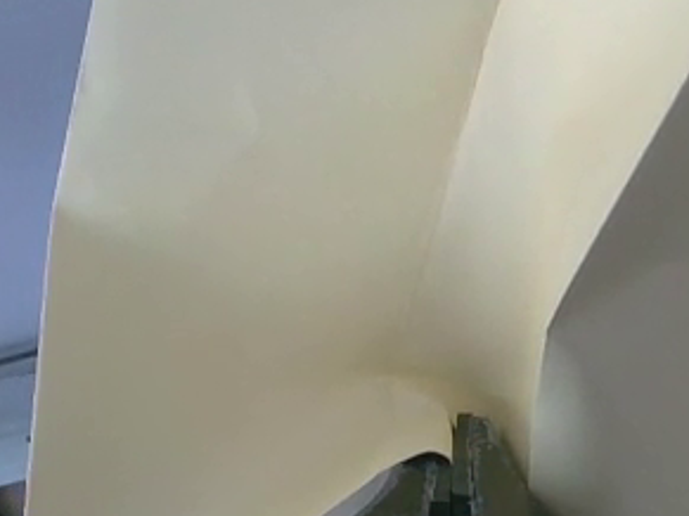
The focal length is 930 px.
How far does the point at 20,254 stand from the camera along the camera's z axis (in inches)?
34.51

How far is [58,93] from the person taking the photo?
2.631 ft

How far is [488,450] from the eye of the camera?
120 mm

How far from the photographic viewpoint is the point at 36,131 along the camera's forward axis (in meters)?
0.813

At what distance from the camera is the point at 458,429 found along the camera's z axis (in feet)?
0.432

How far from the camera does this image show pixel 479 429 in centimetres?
13.0

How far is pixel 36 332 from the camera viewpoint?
0.961 meters

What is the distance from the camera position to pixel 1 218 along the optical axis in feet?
2.772
